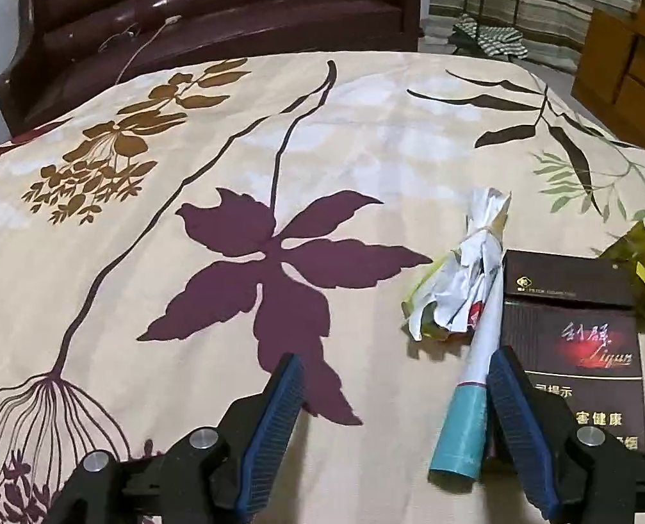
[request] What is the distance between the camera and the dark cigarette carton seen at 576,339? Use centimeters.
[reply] 12
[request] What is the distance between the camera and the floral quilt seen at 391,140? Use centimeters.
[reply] 24
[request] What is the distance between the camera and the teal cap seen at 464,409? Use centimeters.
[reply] 11
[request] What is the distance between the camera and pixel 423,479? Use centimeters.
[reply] 11
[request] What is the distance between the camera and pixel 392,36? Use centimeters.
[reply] 153
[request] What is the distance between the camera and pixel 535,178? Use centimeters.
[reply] 21
